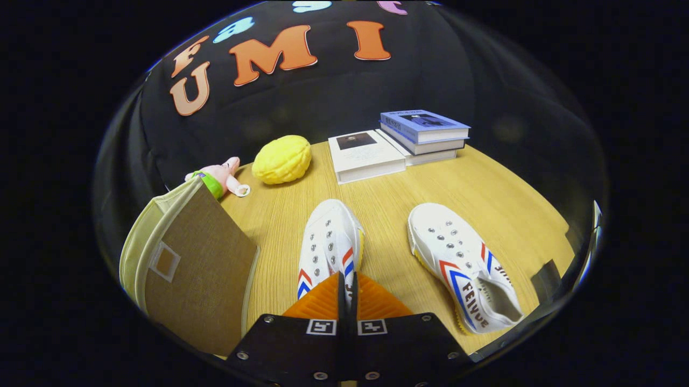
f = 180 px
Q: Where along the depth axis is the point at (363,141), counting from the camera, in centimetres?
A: 49.9 centimetres
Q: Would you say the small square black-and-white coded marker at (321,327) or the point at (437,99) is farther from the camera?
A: the point at (437,99)
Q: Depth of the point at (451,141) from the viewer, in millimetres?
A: 356 millimetres
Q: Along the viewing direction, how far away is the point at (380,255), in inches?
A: 9.2 inches
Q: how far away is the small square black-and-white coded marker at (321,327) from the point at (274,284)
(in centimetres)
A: 19.5 centimetres
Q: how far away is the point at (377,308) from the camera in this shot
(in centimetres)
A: 8.7 centimetres
